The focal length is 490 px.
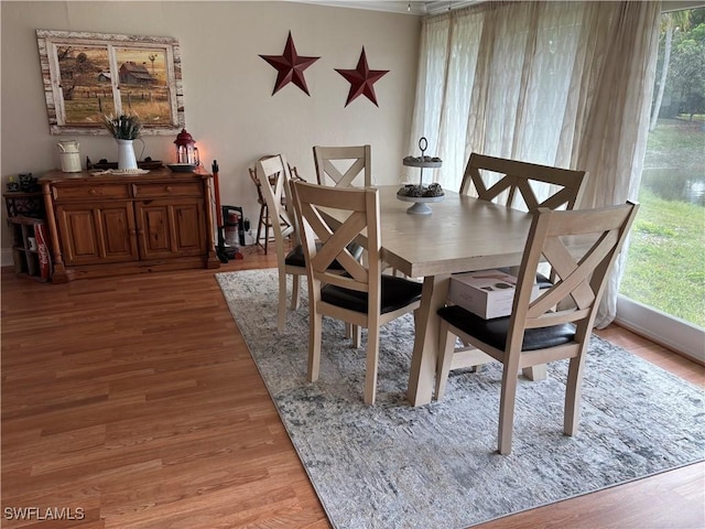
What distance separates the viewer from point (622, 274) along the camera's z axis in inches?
123

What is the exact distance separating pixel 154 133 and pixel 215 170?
2.21 ft

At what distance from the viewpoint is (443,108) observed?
15.1ft

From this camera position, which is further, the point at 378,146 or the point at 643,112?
the point at 378,146

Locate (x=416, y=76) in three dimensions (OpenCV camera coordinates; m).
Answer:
(0.67, -1.94, 5.11)

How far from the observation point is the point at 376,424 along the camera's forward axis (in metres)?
2.15

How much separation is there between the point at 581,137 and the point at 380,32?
2.57 meters

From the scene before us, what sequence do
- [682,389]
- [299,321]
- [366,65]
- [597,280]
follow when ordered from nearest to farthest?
[597,280] < [682,389] < [299,321] < [366,65]

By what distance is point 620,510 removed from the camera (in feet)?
5.62

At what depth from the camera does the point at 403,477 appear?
1.85m

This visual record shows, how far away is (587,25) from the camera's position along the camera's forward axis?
3051 millimetres

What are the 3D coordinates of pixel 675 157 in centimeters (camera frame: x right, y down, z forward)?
(183, -61, 280)

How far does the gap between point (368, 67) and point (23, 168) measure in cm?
320

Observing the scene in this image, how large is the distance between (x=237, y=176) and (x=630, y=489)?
13.1 feet

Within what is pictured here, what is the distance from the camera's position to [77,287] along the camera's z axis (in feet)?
12.3

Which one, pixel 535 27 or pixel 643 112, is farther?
pixel 535 27

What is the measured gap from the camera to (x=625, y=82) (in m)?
2.83

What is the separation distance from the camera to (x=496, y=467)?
1900mm

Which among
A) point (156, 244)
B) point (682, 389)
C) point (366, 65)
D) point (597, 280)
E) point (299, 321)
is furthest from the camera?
point (366, 65)

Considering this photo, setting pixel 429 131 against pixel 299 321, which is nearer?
pixel 299 321

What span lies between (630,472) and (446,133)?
11.1ft

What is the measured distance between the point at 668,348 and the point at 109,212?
13.0ft

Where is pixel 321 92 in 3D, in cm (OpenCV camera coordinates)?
(-31, -168, 482)
